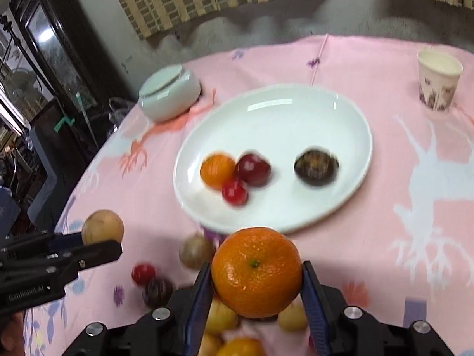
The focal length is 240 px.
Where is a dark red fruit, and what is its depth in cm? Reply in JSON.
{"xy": [253, 170], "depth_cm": 26.1}
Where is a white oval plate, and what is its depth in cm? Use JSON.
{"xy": [277, 123], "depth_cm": 33.5}
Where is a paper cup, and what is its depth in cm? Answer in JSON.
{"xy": [441, 70], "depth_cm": 19.7}
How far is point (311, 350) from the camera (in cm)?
18.1
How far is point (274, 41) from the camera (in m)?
0.862
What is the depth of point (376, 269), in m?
0.200
